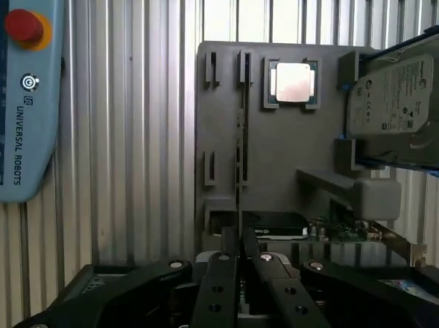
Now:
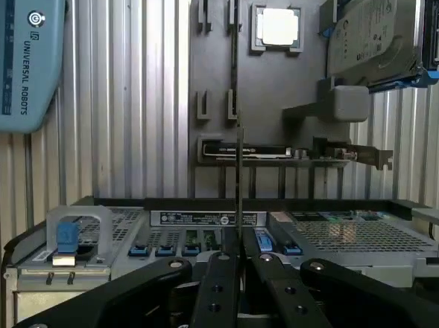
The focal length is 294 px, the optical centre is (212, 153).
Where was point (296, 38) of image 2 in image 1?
[312, 94]
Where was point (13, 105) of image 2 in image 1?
[6, 174]
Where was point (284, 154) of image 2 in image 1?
[300, 235]
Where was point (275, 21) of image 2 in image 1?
[289, 76]
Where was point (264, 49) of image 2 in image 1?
[277, 106]
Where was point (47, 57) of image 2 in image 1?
[41, 123]
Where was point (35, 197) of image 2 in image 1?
[31, 263]
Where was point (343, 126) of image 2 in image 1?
hidden
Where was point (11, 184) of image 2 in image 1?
[5, 250]
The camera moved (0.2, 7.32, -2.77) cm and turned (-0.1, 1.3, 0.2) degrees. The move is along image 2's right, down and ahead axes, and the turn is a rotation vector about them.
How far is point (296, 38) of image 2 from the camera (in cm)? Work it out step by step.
Match in image 1: (312, 94)
Lens distortion: small
Corrected for the turn = (312, 94) rotated by (0.1, -1.3, -0.2) degrees = (304, 94)
Shift in y = 94 - 38 = 56 px
Pixels from centre = 94 - 153 = -59 px
Depth = (focal length * move down - pixels from centre * move ahead) / shift = (294 * 7.32 - (-59) * (-2.77)) / 56 = (2152.08 - 163.43) / 56 = 1988.65 / 56 = 35.5 cm
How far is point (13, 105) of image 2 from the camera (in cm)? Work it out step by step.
Match in image 1: (6, 174)
Lens distortion: small
Corrected for the turn = (6, 174) rotated by (0.1, -1.3, -0.2) degrees = (-4, 175)
Shift in y = 175 - 105 = 70 px
Pixels from centre = 175 - 153 = 22 px
Depth = (focal length * move down - pixels from centre * move ahead) / shift = (294 * 7.32 - 22 * (-2.77)) / 70 = (2152.08 - (-60.94)) / 70 = 2213.02 / 70 = 31.6 cm
